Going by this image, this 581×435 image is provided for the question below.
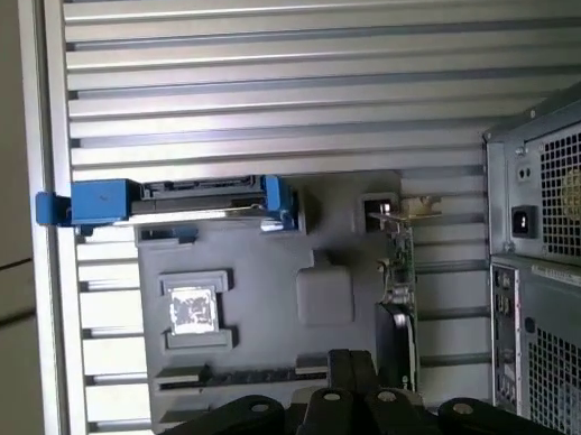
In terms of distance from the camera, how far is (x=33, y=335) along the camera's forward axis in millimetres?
1184

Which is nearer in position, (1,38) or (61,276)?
(61,276)

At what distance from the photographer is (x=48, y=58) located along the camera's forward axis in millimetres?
376

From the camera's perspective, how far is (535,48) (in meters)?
0.352

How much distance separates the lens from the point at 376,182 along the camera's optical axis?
35.5 cm

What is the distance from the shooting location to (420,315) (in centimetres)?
35.8

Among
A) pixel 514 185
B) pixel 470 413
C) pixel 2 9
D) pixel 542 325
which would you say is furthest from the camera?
pixel 2 9

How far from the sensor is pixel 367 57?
36.1 centimetres

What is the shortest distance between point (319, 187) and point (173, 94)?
0.142 metres

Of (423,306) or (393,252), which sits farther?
(423,306)

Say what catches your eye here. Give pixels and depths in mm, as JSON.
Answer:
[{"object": "processor chip", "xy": [195, 311], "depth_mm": 350}, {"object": "grey holder", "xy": [329, 292], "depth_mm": 220}, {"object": "ram", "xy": [245, 376], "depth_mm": 353}]

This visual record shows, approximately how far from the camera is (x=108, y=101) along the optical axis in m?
0.374

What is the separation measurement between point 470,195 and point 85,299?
0.329 metres

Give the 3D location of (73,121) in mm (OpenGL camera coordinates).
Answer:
(-178, 79, -376)

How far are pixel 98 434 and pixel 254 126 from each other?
0.288 meters

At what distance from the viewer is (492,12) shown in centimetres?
35.4

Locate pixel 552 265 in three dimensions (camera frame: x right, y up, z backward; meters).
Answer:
(0.164, -0.030, -0.266)

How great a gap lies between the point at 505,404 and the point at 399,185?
187 millimetres
